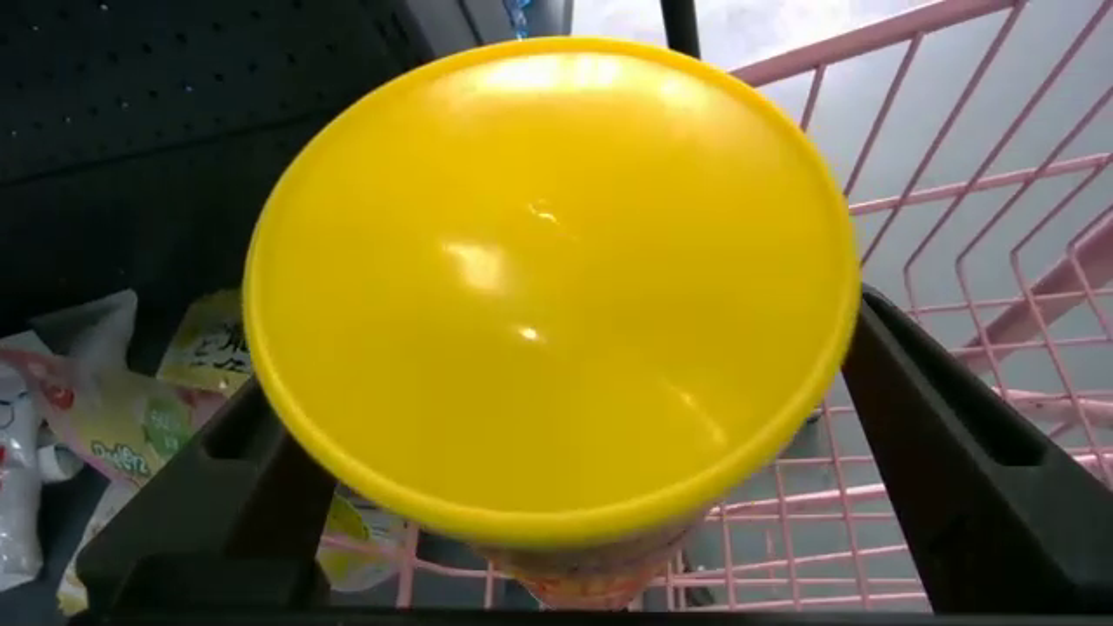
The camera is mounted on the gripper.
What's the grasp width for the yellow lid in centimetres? 7.0
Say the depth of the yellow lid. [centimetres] 6.9
